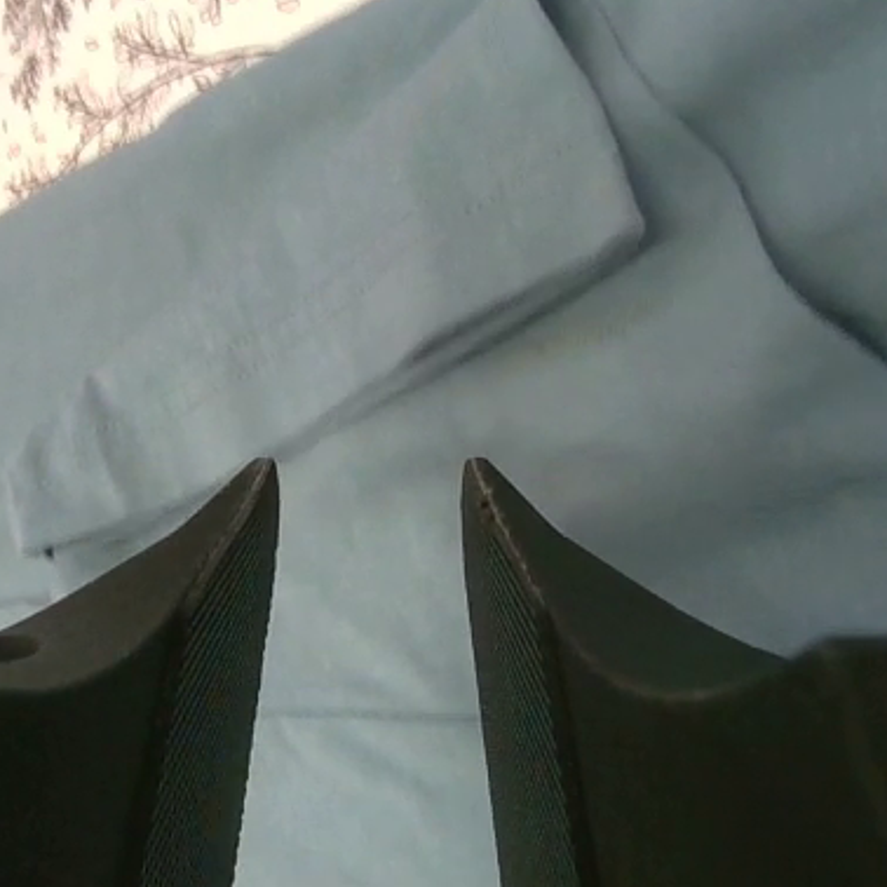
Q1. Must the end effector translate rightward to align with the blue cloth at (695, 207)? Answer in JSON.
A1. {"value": true}

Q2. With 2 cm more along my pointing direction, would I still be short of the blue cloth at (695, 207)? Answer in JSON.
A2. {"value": true}

